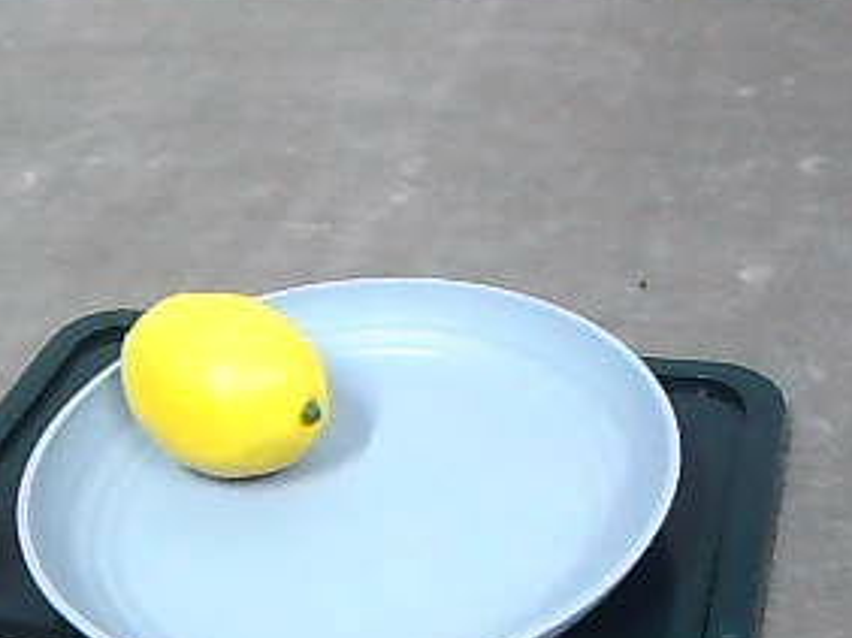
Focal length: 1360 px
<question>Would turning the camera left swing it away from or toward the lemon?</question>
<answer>Toward.</answer>
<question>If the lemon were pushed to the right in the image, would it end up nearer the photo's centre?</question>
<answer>Yes.</answer>
